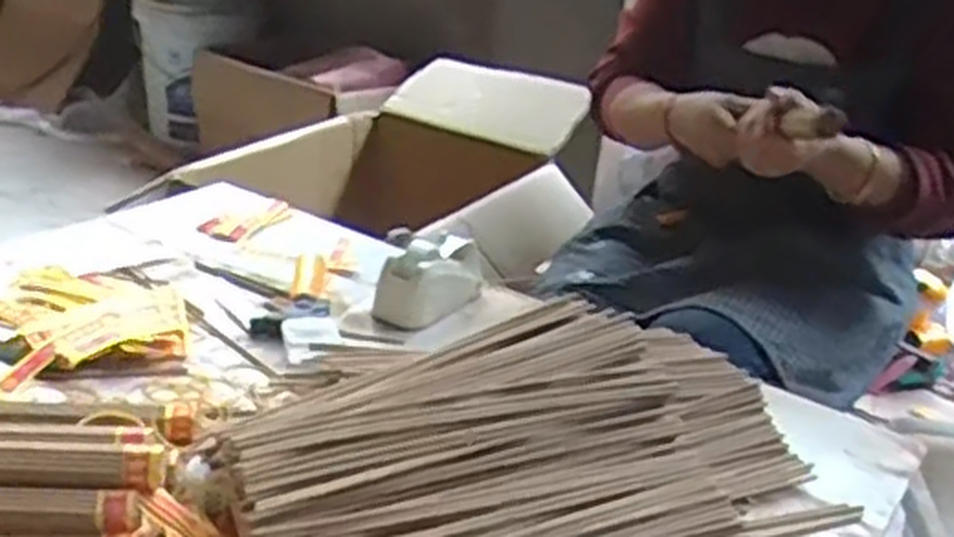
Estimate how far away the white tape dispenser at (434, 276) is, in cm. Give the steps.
Opposite edges: (377, 281), (484, 281)
True size ~ 9.9 cm
Apparent size = 484 - 377 = 107 px
Focal length ~ 1020 px
Distance = focal length * true size / apparent size = 1020 * 9.9 / 107 = 94.4 cm
